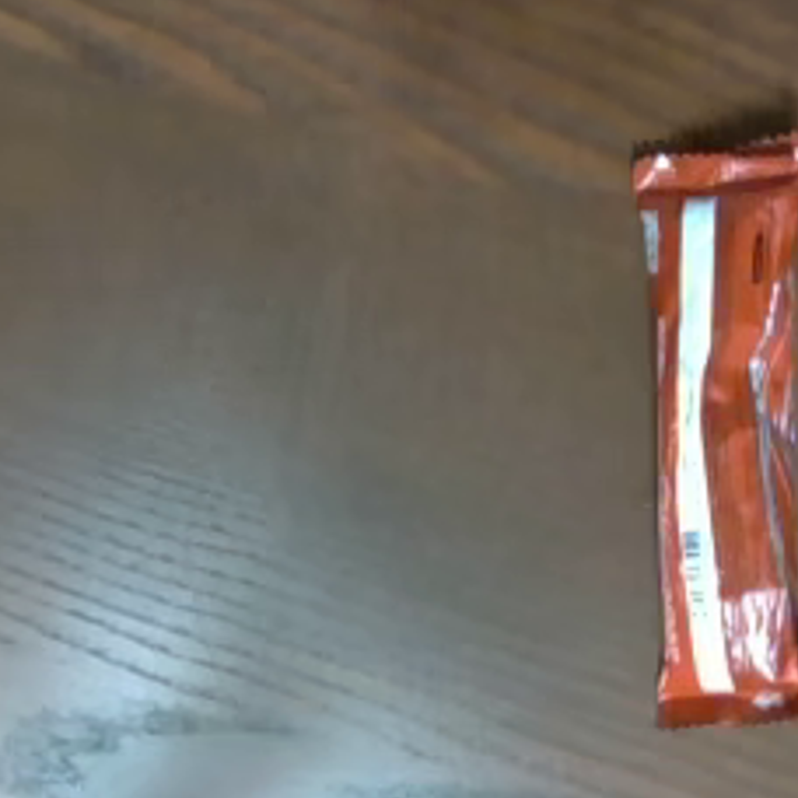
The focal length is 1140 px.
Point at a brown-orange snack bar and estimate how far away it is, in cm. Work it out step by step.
Location: (715, 197)
Edge pixels: (722, 150), (736, 724)
Apparent size = sqrt((736 - 722)^2 + (724 - 150)^2) = 574 px
Actual size: about 17.9 cm
Depth = focal length * actual size / apparent size = 1140 * 17.9 / 574 = 35.6 cm
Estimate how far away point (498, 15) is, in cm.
34.6
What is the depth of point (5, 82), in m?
0.345
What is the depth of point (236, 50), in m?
0.345
